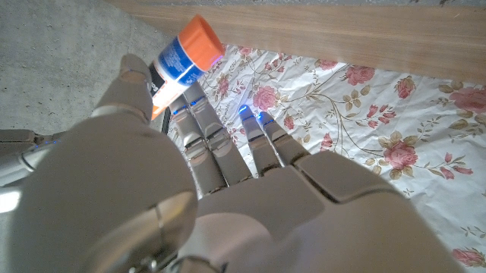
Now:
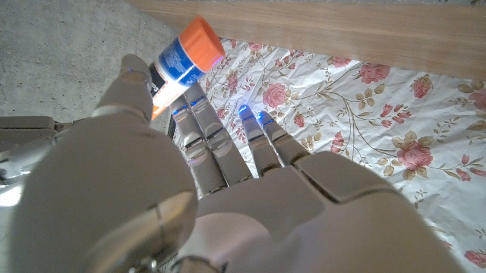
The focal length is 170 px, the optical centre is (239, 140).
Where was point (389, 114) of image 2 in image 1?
[374, 114]
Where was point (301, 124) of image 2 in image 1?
[291, 126]
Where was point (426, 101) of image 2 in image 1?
[409, 102]
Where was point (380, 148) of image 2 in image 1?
[367, 148]
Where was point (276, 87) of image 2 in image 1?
[265, 90]
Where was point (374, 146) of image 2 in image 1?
[362, 147]
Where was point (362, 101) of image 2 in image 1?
[349, 102]
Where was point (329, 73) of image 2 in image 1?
[316, 76]
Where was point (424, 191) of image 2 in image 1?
[410, 190]
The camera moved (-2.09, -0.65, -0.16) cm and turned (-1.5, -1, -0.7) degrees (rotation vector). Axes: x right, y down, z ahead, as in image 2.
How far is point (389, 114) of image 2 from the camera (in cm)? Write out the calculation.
Same point in image 1: (374, 114)
Lens distortion: small
Without the rotation = (374, 114) rotated by (1.5, 1, 0.7) degrees = (380, 111)
Disparity in x = 380 - 389 = -9 px, too small to triangulate
Estimated depth: about 41.1 cm
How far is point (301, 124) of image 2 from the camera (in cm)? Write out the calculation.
Same point in image 1: (291, 126)
Lens distortion: small
Without the rotation = (291, 126) rotated by (1.5, 1, 0.7) degrees = (295, 122)
Disparity in x = 295 - 301 = -6 px, too small to triangulate
Estimated depth: about 53.5 cm
